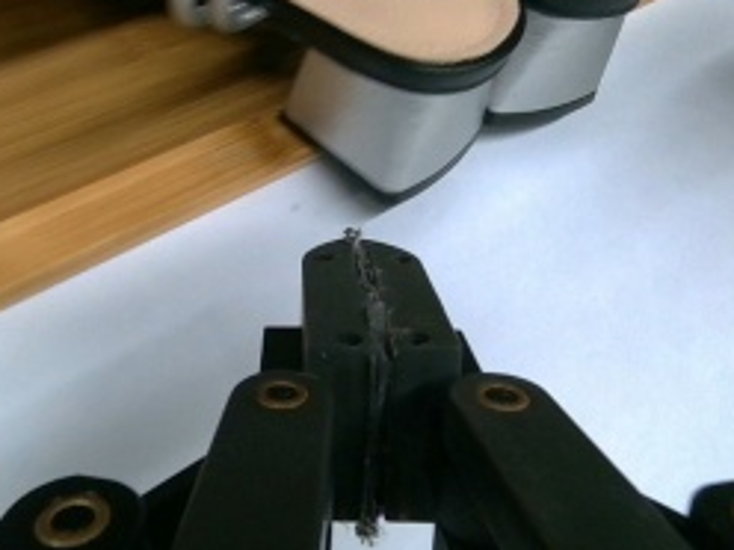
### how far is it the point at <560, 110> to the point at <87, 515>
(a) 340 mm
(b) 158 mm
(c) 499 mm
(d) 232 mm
d

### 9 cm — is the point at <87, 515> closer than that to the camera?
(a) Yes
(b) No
a

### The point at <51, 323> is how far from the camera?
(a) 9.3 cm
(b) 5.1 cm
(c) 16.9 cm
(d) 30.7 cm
c

